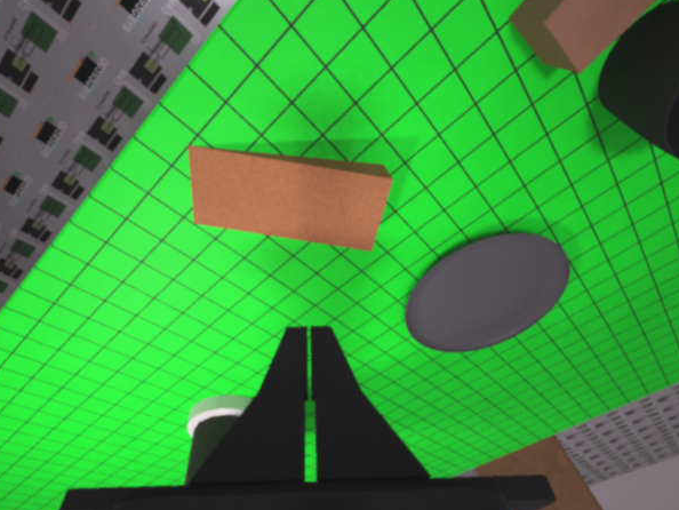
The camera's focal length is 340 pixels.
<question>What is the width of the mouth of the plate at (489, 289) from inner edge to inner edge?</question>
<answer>0.16 m</answer>
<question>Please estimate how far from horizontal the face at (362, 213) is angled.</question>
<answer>10 degrees</answer>
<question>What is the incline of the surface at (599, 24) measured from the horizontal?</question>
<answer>0 degrees</answer>
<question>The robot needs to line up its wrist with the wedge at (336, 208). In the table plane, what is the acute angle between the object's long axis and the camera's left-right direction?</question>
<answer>11 degrees</answer>
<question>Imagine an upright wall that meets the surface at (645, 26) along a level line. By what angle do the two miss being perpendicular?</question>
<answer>78 degrees</answer>
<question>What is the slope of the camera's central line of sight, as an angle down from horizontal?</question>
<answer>51 degrees</answer>
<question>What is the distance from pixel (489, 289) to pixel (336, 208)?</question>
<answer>0.20 m</answer>
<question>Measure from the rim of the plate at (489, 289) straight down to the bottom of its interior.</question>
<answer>0.01 m</answer>
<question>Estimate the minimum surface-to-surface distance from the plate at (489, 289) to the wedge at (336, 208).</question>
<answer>0.07 m</answer>
